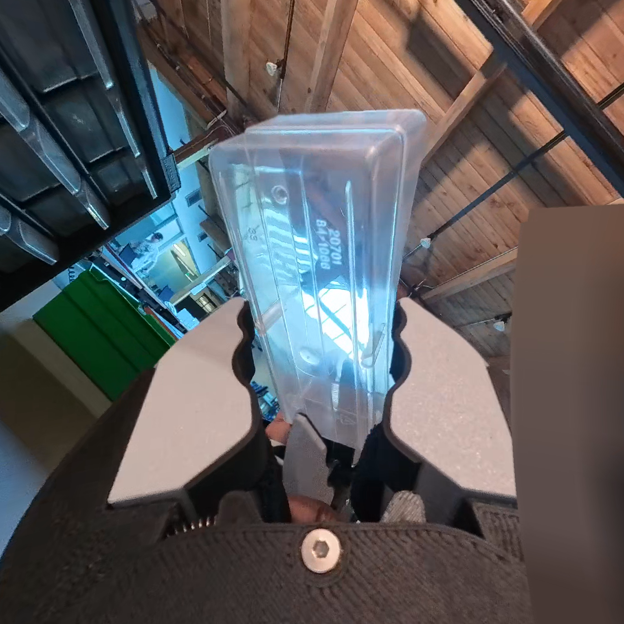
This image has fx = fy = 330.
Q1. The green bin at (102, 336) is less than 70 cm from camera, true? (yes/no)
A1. yes

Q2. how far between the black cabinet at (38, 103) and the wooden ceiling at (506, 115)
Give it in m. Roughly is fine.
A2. 3.02 m or so.

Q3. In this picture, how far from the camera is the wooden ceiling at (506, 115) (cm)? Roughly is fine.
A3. That's 239 cm.

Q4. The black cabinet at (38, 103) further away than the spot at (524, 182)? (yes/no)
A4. no

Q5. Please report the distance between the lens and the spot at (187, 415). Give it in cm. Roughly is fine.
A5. Around 8 cm.

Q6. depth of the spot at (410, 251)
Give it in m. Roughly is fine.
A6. Estimated at 4.19 m.

